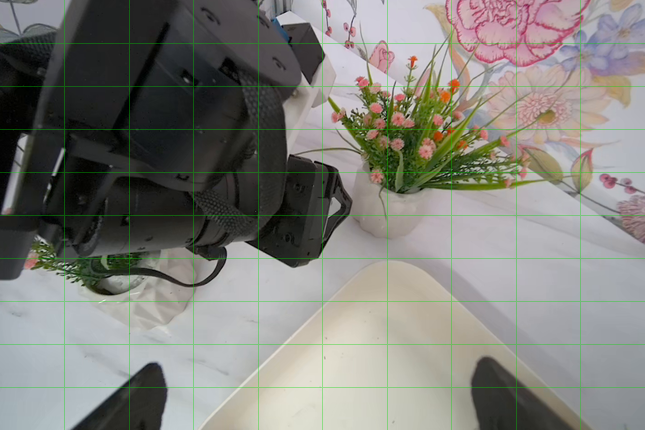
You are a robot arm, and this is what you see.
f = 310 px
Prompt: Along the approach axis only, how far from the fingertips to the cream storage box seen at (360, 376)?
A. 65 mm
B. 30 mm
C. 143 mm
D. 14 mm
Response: C. 143 mm

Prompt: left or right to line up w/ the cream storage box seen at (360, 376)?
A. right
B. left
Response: A. right

